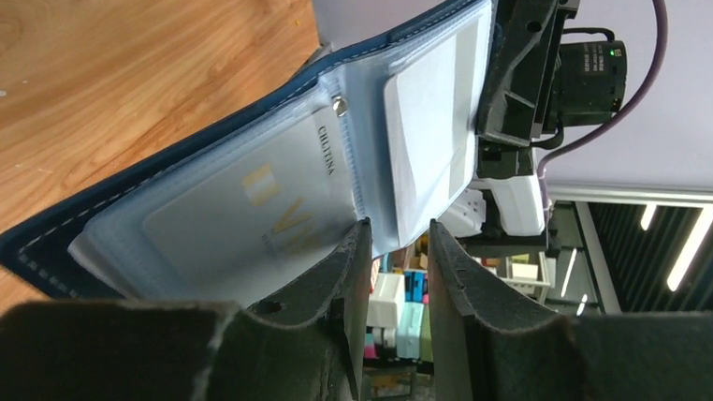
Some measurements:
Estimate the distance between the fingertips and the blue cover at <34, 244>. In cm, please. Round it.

Approximately 10 cm

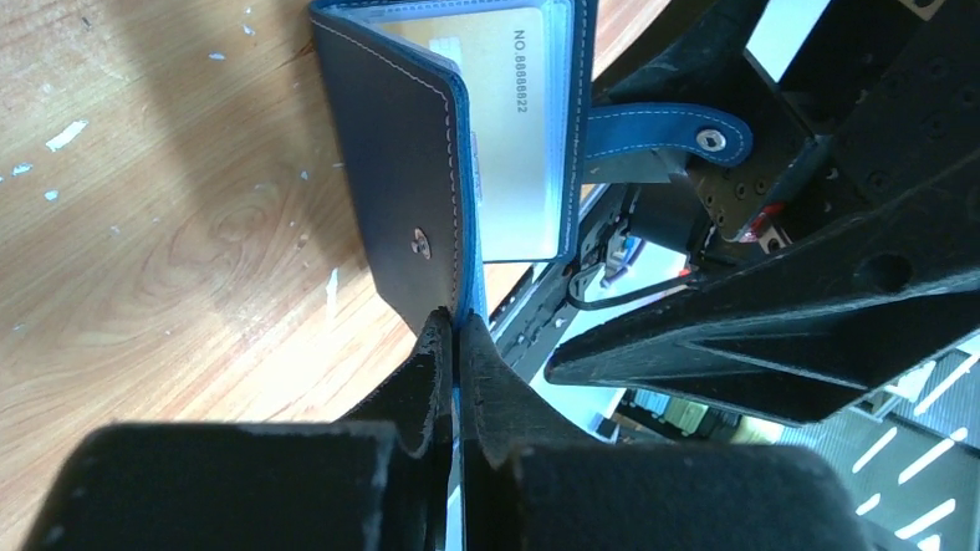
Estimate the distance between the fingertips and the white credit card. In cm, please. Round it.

Approximately 8 cm

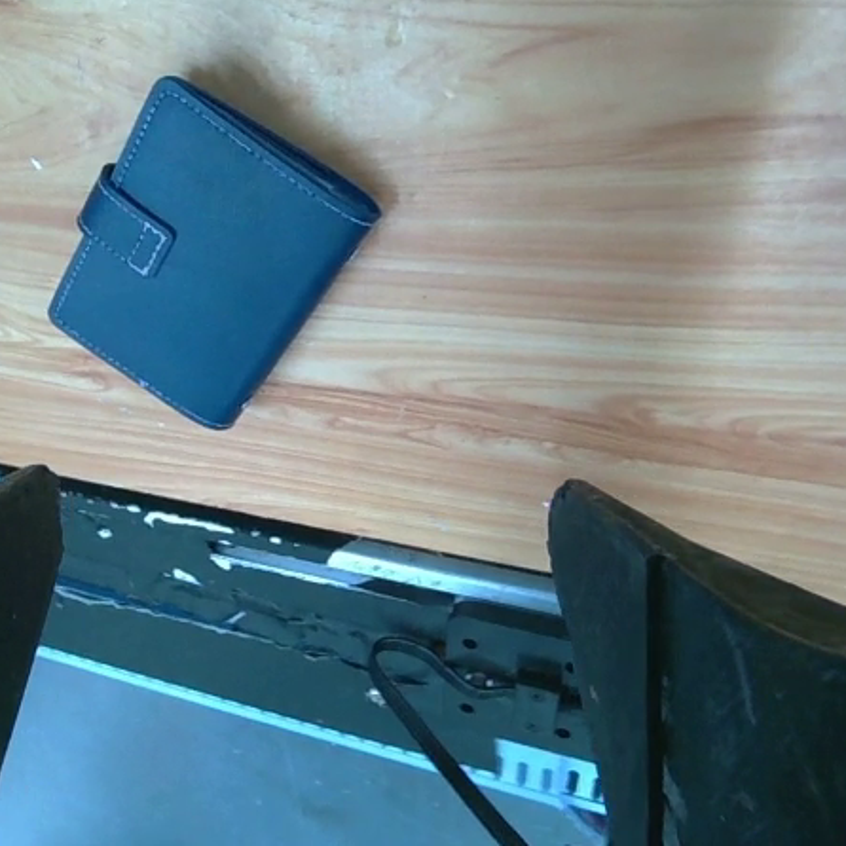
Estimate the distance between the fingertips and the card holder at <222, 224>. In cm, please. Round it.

Approximately 12 cm

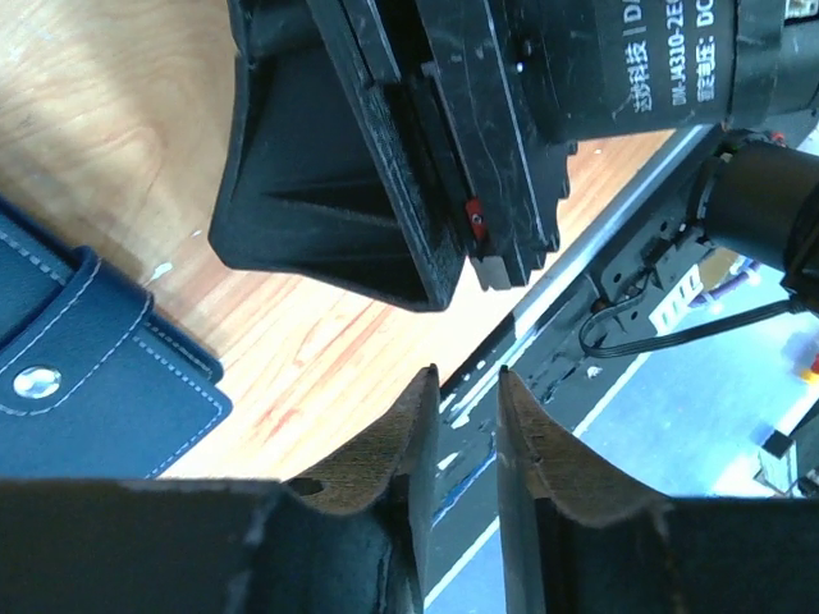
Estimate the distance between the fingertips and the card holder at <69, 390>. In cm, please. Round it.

Approximately 11 cm

